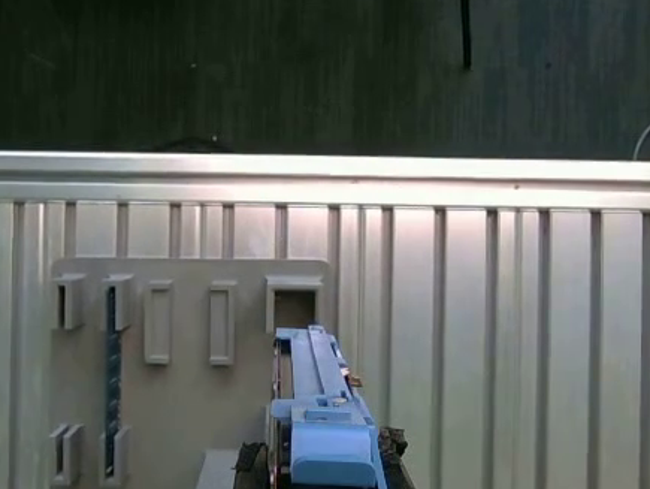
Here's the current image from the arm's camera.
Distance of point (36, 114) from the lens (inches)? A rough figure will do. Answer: 48 inches from the camera.
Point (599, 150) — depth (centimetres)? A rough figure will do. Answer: The camera is 130 centimetres from point (599, 150).
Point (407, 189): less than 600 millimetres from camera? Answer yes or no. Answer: yes
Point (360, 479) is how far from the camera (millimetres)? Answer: It's roughly 131 millimetres from the lens.
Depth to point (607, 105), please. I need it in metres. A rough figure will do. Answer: It's roughly 1.30 metres from the lens.
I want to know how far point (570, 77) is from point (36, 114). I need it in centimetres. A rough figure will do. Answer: approx 114 centimetres
